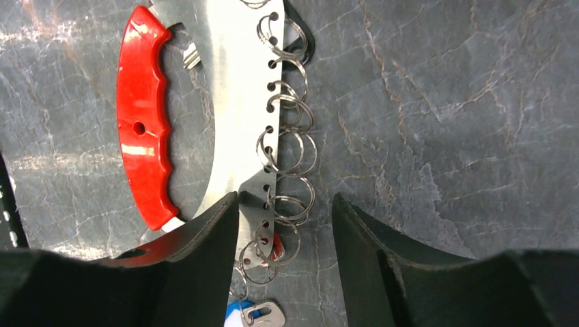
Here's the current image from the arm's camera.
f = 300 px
Query: Tell me: the surface at (540,246) or the surface at (168,247), which is nearer the camera? Reply in plain English.
Result: It looks like the surface at (168,247) is nearer.
Query: Tell me: the surface at (511,261) or the surface at (78,139), which is nearer the camera? Reply in plain English.
Result: It looks like the surface at (511,261) is nearer.
Query: Give me the depth of the surface at (449,148). No need to be exact. Reply in plain English.
Result: About 0.14 m from the camera.
